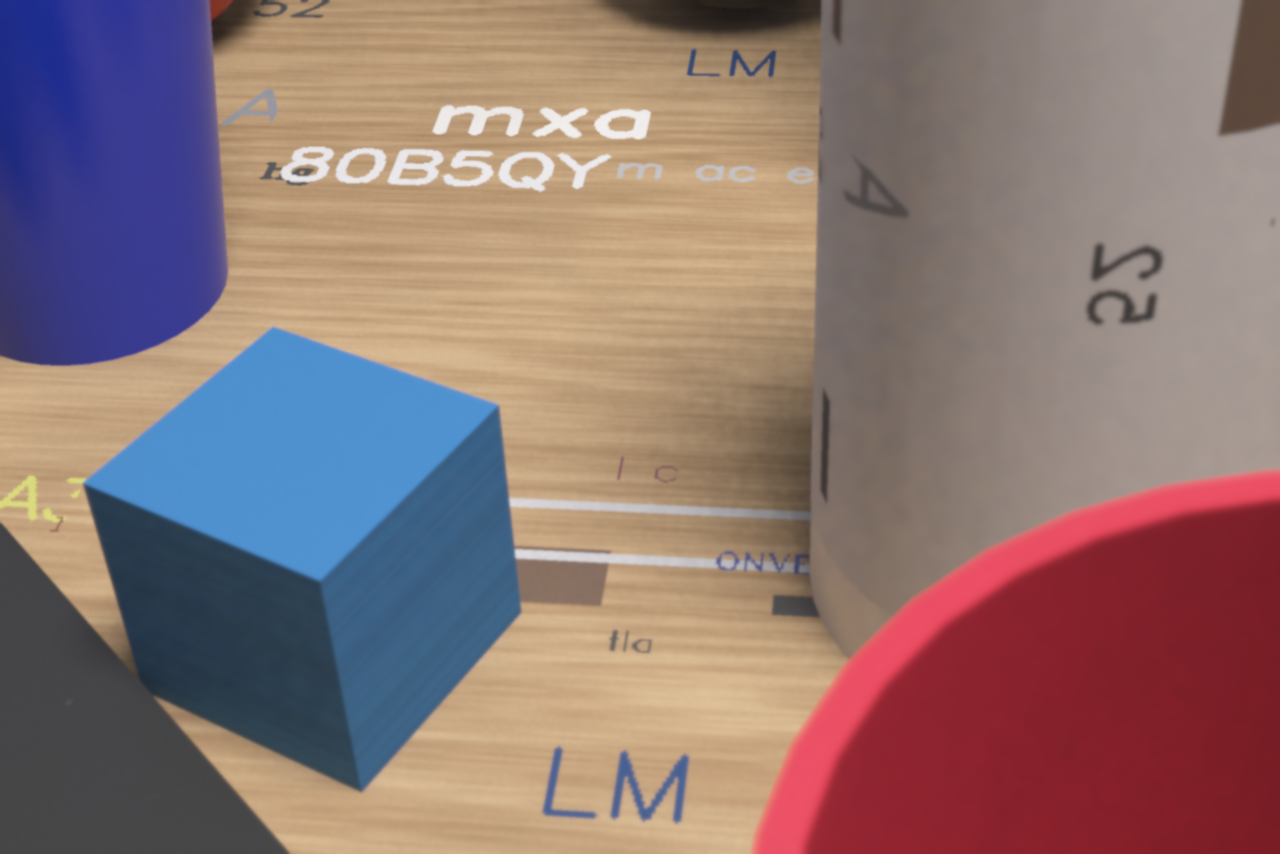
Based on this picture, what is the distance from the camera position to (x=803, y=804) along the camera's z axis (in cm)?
11.9

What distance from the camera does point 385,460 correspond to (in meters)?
0.25

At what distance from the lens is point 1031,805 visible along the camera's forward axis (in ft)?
0.50

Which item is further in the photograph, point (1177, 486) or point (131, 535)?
point (131, 535)

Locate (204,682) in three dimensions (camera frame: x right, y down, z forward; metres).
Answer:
(-0.060, 0.035, 0.264)

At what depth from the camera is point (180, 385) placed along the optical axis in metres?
0.33

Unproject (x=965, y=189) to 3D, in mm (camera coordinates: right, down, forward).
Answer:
(36, -26, 212)

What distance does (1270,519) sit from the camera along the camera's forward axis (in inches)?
5.54

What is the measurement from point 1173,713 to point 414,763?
0.13m

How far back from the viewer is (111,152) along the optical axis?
31.1cm

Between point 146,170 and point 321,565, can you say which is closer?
point 321,565

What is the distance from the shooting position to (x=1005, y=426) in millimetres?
229

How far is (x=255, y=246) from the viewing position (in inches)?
14.36

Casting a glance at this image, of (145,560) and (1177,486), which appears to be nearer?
(1177,486)

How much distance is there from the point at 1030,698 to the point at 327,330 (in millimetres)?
219

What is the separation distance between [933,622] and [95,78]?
211 millimetres

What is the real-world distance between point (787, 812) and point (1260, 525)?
0.05m
